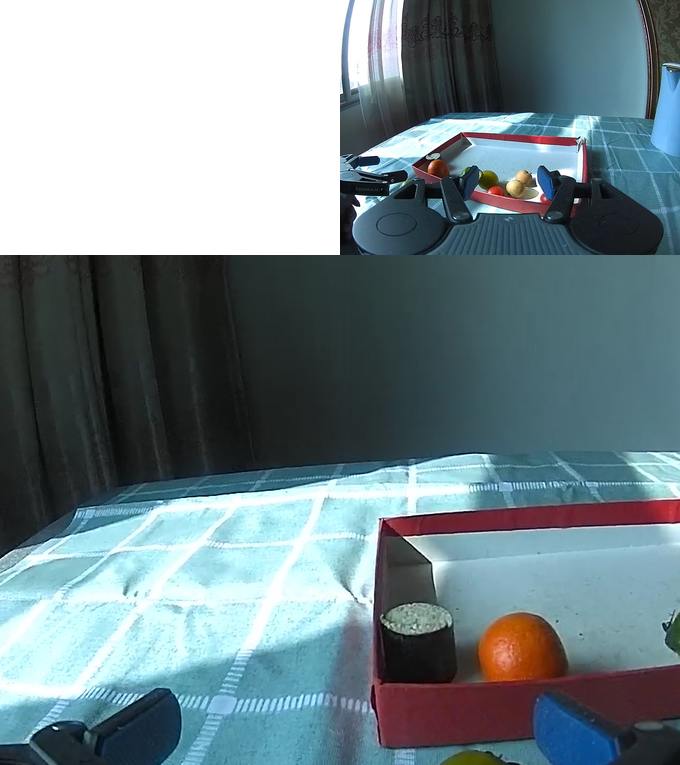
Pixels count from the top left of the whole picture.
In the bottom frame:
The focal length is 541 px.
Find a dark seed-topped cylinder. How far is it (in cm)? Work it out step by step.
Pixel: (418, 642)
Opposite edges: (381, 643), (455, 642)
Size in the image = √((455 − 381)² + (643 − 642)²) = 74 px
True size ≈ 3.4 cm
Depth = focal length × true size / size in the image = 541 × 3.4 / 74 = 24.9 cm
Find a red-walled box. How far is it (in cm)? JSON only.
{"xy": [627, 693], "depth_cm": 19.3}
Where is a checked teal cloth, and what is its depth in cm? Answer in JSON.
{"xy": [200, 581], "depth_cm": 38.0}
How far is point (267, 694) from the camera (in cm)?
25.6
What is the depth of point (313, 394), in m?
1.28
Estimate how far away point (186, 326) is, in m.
1.11
